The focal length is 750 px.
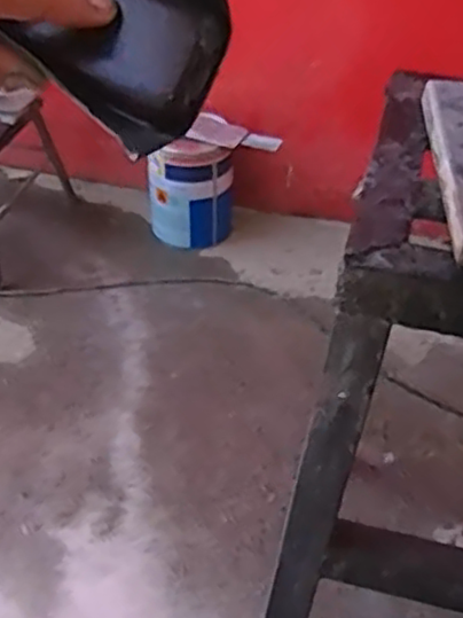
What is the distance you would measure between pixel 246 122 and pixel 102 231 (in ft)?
1.18

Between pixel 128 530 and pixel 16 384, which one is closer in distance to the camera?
pixel 128 530

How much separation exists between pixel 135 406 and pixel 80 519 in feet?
0.75

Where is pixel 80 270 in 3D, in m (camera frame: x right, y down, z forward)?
(-0.294, -0.071, 1.482)

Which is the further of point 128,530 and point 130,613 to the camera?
point 128,530

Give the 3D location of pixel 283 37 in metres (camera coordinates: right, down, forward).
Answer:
(0.091, -0.470, 1.392)

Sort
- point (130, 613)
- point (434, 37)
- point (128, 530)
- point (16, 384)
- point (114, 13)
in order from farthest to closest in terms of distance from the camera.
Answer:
point (434, 37), point (16, 384), point (128, 530), point (130, 613), point (114, 13)

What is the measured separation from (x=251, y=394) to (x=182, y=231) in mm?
416

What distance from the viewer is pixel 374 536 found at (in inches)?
24.27

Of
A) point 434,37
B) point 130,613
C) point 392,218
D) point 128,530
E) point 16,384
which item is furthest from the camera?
point 434,37

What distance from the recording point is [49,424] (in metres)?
1.16

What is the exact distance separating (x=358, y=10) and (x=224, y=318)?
1.891 feet

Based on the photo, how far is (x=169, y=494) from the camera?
107.4cm

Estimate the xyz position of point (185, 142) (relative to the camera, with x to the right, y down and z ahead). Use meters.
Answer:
(-0.086, -0.299, 1.430)

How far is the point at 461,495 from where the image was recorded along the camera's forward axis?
1082 millimetres

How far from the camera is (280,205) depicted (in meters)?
1.60

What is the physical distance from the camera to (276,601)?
2.112 ft

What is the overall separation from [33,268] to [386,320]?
3.614 ft

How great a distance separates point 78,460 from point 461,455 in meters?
0.59

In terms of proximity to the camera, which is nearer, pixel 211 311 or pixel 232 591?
pixel 232 591

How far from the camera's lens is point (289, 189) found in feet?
5.19

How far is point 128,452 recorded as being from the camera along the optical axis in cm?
113.1

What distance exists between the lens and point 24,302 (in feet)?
4.63
